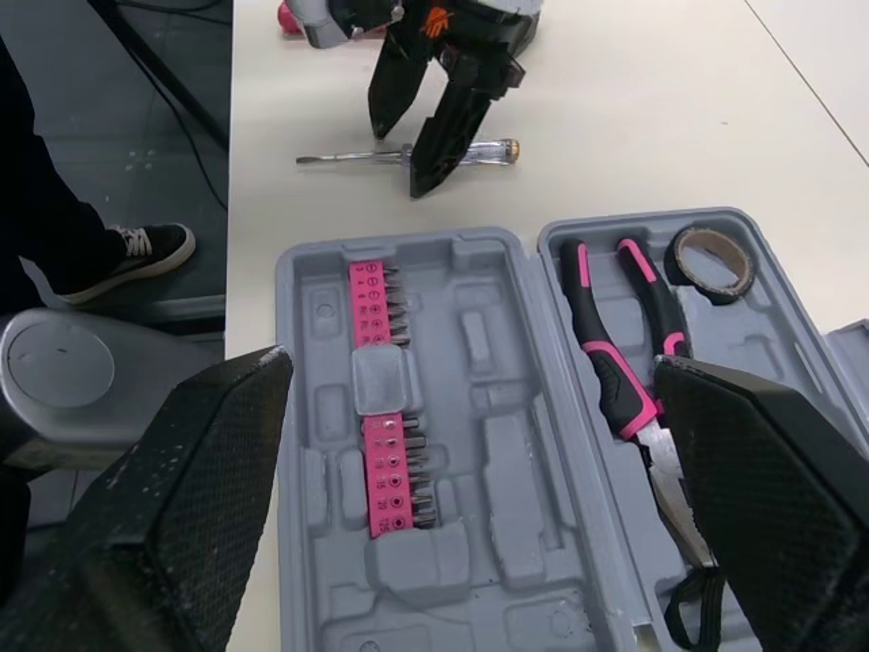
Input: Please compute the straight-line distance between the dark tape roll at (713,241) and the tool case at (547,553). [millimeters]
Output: 179 mm
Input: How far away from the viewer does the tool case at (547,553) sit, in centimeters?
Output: 19.9 cm
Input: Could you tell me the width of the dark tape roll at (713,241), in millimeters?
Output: 42 mm
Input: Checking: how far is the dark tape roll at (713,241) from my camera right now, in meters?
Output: 0.272 m
